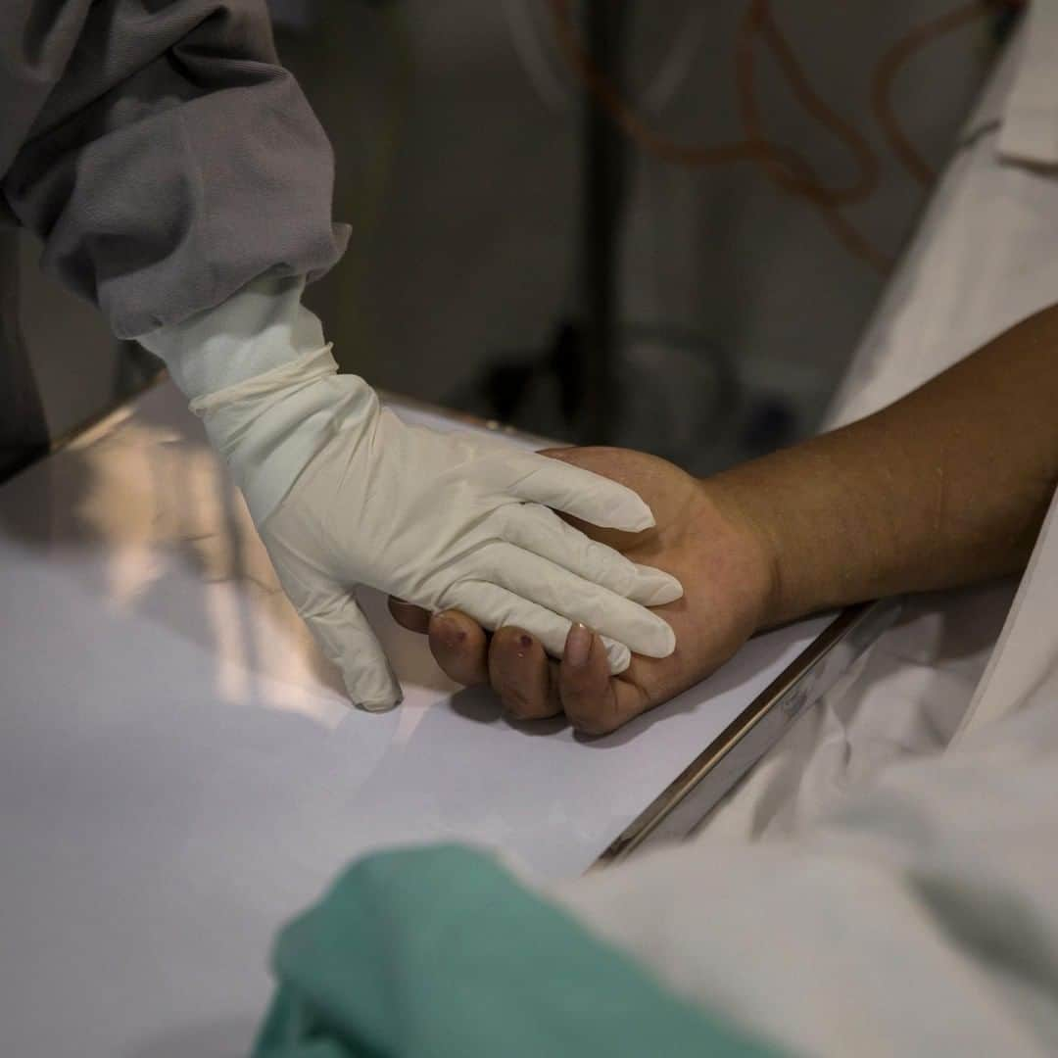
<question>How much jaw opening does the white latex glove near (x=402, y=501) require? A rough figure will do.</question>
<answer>Somewhere near 9 cm.</answer>
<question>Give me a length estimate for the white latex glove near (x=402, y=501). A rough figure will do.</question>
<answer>Maybe 23 cm.</answer>
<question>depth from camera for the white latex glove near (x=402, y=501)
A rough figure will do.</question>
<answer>Close to 73 cm.</answer>
